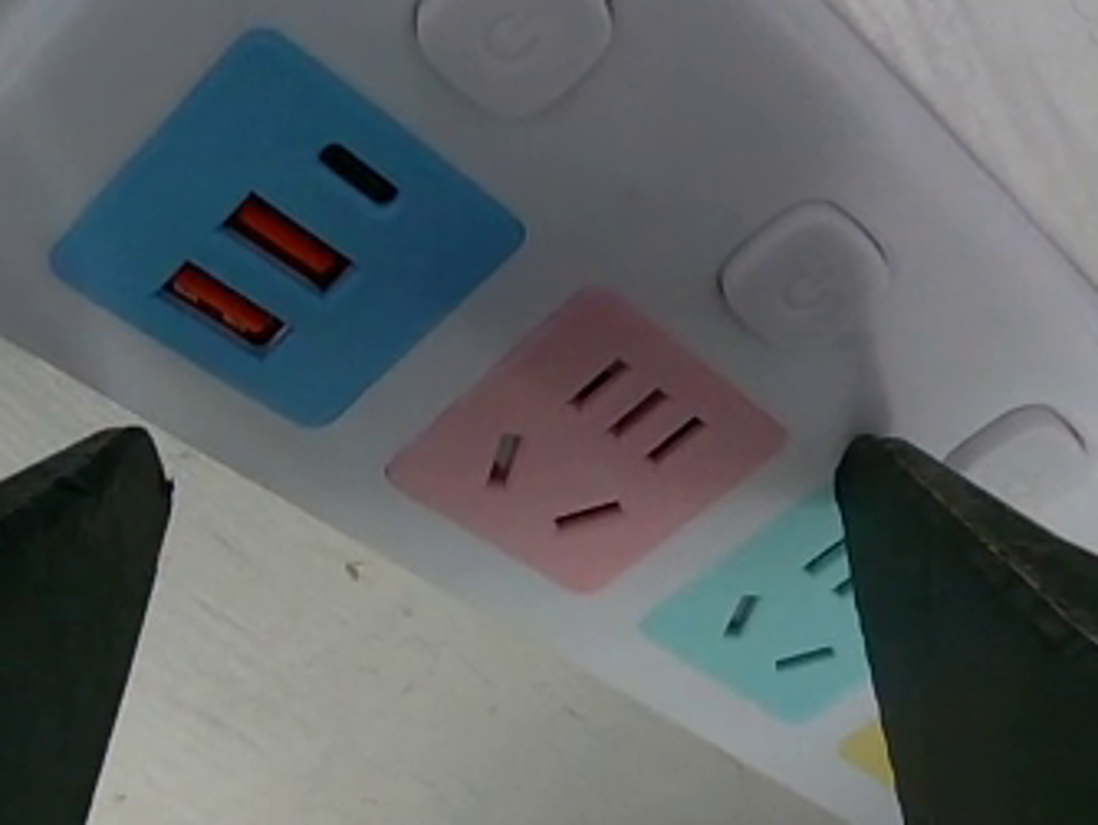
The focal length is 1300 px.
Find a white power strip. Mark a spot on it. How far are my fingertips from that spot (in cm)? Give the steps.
Where the fingertips would meet: pixel (494, 463), depth ~ 14.9 cm
White power strip: pixel (409, 142), depth ~ 12.2 cm
Ahead = object depth - fingertip depth = 12.2 - 14.9 = -2.7 cm
Right of the fingertips ~ -0.7 cm
Down from the fingertips ~ -3.3 cm
Straight-line distance = sqrt(ahead**2 + right**2 + down**2) = sqrt((-2.7)**2 + (-0.7)**2 + (-3.3)**2) = 4.3 cm
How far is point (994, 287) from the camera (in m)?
0.139
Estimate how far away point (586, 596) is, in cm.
16.0
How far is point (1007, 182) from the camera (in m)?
0.167
